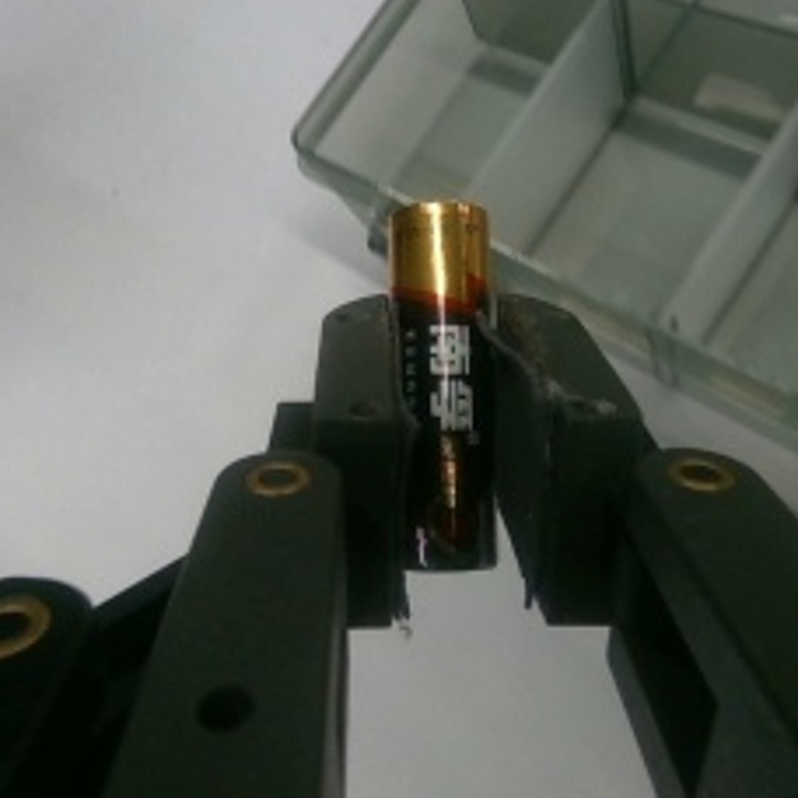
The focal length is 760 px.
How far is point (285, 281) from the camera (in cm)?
21.9
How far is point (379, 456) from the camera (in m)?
0.073
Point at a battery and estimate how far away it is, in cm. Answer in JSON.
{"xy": [435, 229], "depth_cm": 9.1}
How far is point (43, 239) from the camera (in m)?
0.260
